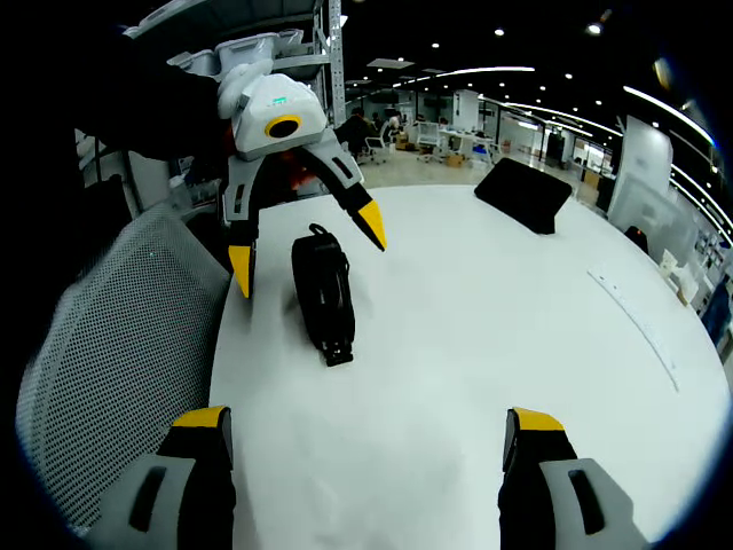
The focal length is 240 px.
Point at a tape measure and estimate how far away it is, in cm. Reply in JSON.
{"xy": [322, 291], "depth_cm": 19.1}
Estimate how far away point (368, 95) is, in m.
4.245
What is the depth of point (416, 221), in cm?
38.9
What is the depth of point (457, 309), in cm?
24.1
